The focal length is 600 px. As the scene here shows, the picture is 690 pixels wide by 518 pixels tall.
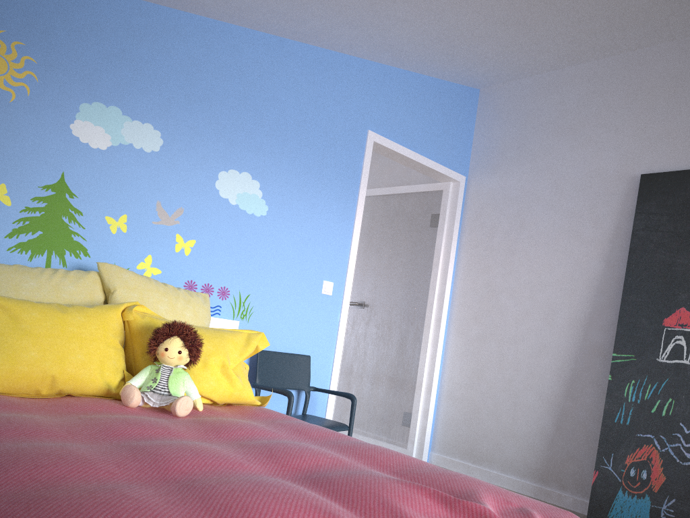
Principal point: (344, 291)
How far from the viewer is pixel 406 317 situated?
4.56 meters

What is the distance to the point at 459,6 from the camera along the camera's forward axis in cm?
295

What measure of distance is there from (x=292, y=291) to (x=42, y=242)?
1351 millimetres

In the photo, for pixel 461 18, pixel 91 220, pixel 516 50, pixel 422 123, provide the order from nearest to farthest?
pixel 91 220
pixel 461 18
pixel 516 50
pixel 422 123

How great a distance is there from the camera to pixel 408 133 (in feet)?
13.3

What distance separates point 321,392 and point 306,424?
4.12 feet

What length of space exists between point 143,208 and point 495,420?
103 inches

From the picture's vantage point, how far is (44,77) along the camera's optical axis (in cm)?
253

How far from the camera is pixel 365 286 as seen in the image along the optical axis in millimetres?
4907

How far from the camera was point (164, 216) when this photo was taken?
2.91 m

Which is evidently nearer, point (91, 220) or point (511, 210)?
point (91, 220)

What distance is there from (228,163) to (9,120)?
103 centimetres

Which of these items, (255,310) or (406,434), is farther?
(406,434)

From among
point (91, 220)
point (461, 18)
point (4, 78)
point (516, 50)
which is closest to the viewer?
point (4, 78)

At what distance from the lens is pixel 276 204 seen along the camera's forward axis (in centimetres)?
335

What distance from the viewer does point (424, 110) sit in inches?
163

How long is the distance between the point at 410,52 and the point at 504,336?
193cm

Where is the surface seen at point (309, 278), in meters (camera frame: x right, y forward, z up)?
(-0.21, 3.53, 0.08)

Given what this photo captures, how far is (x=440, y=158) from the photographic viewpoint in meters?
4.28

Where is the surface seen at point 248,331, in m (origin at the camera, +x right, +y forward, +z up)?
(-0.42, 2.61, -0.17)

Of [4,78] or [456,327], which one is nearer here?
[4,78]

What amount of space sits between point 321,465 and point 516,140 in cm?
333

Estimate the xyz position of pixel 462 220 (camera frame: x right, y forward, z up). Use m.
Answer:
(0.88, 4.48, 0.53)
